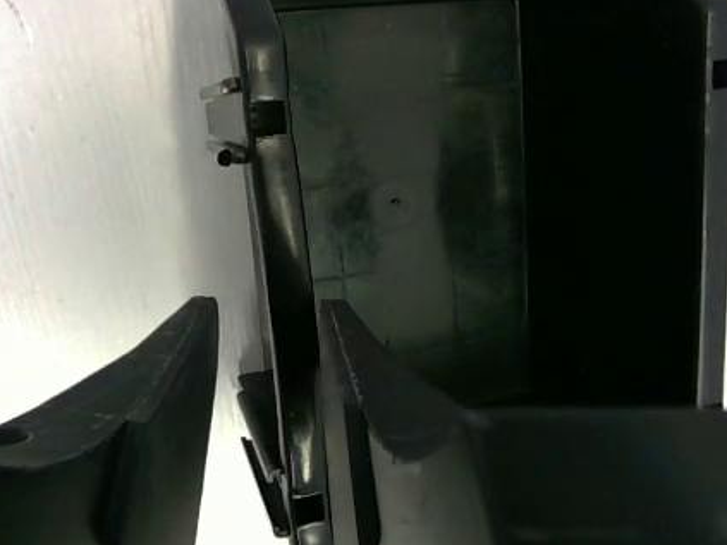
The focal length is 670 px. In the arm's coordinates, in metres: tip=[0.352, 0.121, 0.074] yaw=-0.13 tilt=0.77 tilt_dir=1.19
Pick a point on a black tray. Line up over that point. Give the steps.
Black tray: pixel (423, 162)
Going straight down, the gripper lands at: (260, 346)
Error right in the image ≈ 0.067 m
Error up in the image ≈ 0.042 m
Image right, in the arm's axes = (cos(yaw), sin(yaw)) = (cos(-0.13), sin(-0.13)) = (0.992, -0.130)
Image up, in the arm's axes = (-sin(yaw), cos(yaw)) = (0.130, 0.992)
Move = error right × image right + error up × image up = 0.067 × (0.992, -0.130) + 0.042 × (0.130, 0.992) = (0.072, 0.033) m
Target = tip + move = (0.352, 0.121) + (0.072, 0.033) = (0.424, 0.154) m
Length of the move = √(0.072² + 0.033²) = 0.079 m
Lined up to begin with (within 0.02 m)? 0.079 ≥ 0.02, so no
